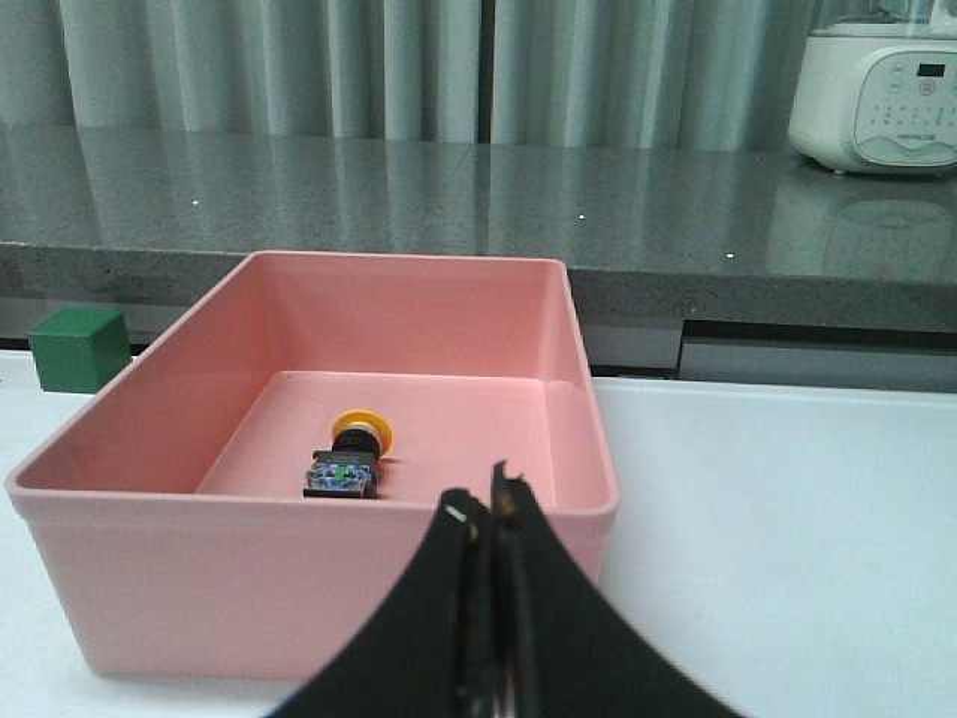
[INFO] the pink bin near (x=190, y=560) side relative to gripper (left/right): left
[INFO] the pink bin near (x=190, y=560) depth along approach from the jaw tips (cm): 14.5
